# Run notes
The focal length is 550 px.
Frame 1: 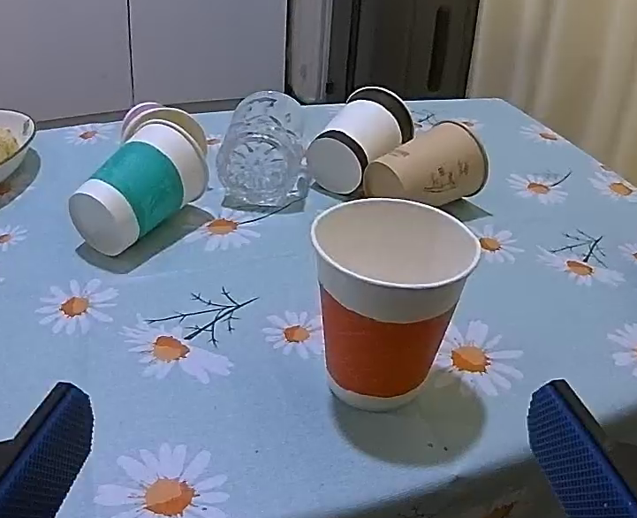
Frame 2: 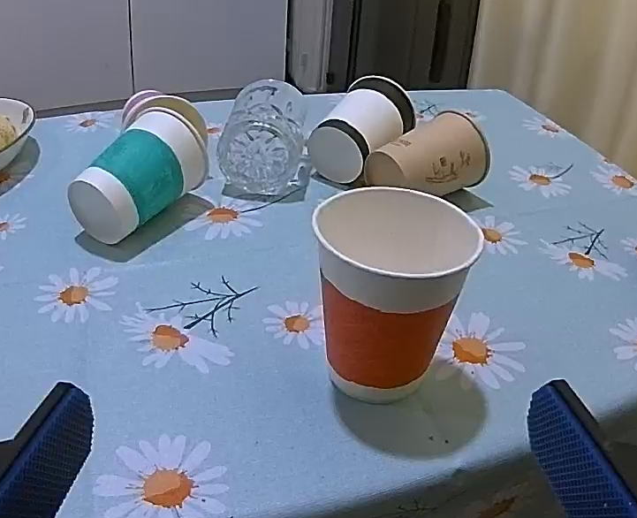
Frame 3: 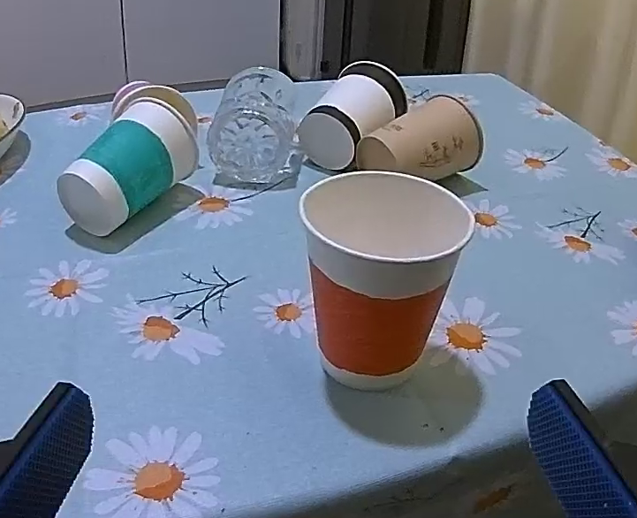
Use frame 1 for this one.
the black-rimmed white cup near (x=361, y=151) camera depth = 0.44 m
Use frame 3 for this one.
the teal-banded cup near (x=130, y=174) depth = 0.35 m
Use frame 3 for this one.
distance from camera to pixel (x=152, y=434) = 0.24 m
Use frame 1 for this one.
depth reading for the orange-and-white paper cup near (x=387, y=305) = 0.23 m
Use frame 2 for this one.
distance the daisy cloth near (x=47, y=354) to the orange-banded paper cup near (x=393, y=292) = 0.20 m
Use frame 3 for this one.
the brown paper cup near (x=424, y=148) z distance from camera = 0.40 m
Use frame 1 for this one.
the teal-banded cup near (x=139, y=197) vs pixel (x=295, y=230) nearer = The teal-banded cup near (x=139, y=197)
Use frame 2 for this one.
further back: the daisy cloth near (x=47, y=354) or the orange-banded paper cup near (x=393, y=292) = The daisy cloth
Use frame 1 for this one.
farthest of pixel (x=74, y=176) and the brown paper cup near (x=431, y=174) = Pixel (x=74, y=176)
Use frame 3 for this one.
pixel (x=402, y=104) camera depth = 0.47 m
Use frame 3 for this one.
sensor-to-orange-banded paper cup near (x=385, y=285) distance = 0.22 m
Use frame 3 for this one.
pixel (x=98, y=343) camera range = 0.28 m
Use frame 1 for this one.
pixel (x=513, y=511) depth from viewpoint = 0.29 m
